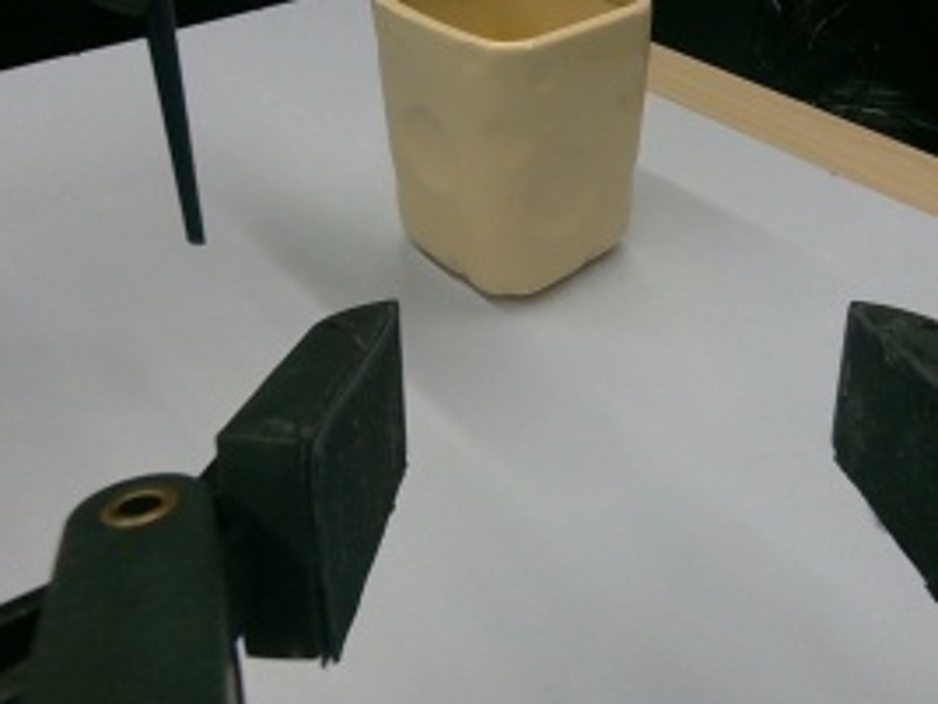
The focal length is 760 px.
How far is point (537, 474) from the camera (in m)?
0.249
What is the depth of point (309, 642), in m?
0.071
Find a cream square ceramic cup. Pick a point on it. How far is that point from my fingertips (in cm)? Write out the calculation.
Where the fingertips would meet: at (618, 351), depth ≈ 11.2 cm
Cream square ceramic cup: at (512, 68), depth ≈ 24.0 cm
Forward = object depth - fingertip depth = 24.0 - 11.2 = 12.8 cm
Right of the fingertips ≈ -2.3 cm
Down from the fingertips ≈ -8.2 cm
Straight-line distance = sqrt(forward^2 + right^2 + down^2) = sqrt(12.8^2 + (-2.3)^2 + (-8.2)^2) = 15.4 cm
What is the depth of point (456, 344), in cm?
29.4
